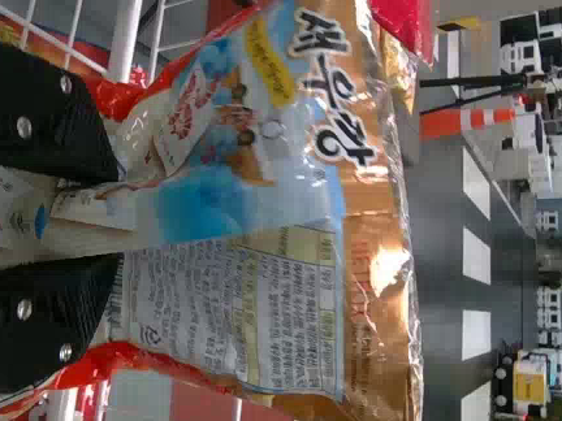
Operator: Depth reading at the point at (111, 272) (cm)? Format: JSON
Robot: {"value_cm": 15.9}
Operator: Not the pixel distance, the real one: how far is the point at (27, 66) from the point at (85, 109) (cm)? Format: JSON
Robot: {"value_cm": 2.1}
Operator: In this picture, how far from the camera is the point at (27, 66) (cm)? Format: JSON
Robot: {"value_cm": 12.6}
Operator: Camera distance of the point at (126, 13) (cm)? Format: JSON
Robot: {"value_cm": 28.9}
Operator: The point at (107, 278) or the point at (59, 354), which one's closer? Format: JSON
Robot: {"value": "point at (59, 354)"}
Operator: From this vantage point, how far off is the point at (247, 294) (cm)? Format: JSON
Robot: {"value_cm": 15.2}
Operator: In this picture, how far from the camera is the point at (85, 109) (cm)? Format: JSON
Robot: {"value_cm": 14.5}
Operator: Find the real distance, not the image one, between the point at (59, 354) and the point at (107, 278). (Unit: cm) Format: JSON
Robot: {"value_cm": 2.9}
